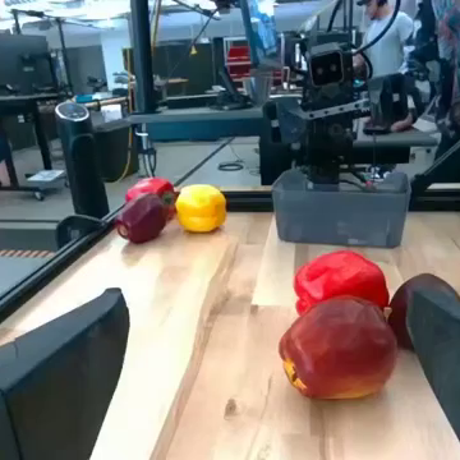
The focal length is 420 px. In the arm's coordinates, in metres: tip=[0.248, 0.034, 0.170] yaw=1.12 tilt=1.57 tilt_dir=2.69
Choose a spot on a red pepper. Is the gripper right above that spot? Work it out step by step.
Red pepper: pixel (339, 275)
Going straight down, the gripper lands: below the image
Gap right in the image ~ 0.082 m
Gap up in the image ~ 0.257 m
Image right, in the arm's axes = (cos(yaw), sin(yaw)) = (cos(1.12), sin(1.12)) = (0.436, 0.900)
Image up, in the arm's axes = (-sin(yaw), cos(yaw)) = (-0.900, 0.436)
Move = gap right * image right + gap up * image up = 0.082 * (0.436, 0.900) + 0.257 * (-0.900, 0.436) = (-0.196, 0.186) m
New position = tip + move = (0.248, 0.034) + (-0.196, 0.186) = (0.052, 0.220) m
Distance to move = sqrt((-0.196)**2 + 0.186**2) = 0.270 m
Lined up (within 0.02 m)? 0.270 >= 0.02, so no
